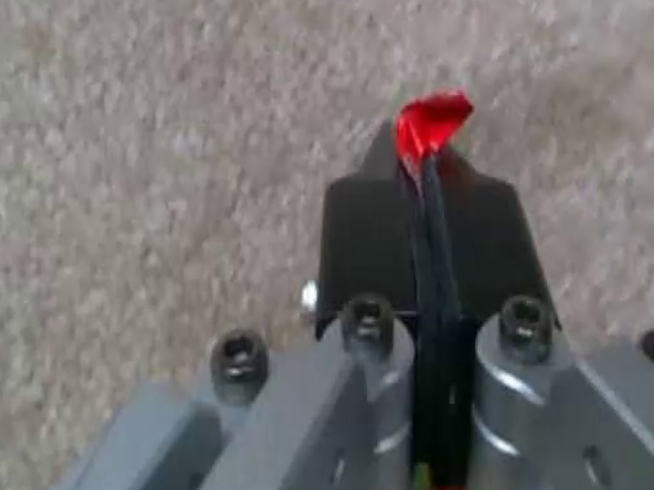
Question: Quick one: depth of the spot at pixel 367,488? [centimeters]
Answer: About 9.7 centimeters.

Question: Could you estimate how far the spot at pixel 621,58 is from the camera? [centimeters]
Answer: About 14.9 centimeters.

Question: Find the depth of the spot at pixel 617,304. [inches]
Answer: About 5.5 inches.

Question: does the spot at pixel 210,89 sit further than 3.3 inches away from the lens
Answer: Yes.

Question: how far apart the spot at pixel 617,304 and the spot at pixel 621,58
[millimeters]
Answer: About 46 millimeters.

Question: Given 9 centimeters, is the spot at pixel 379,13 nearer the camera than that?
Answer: No.

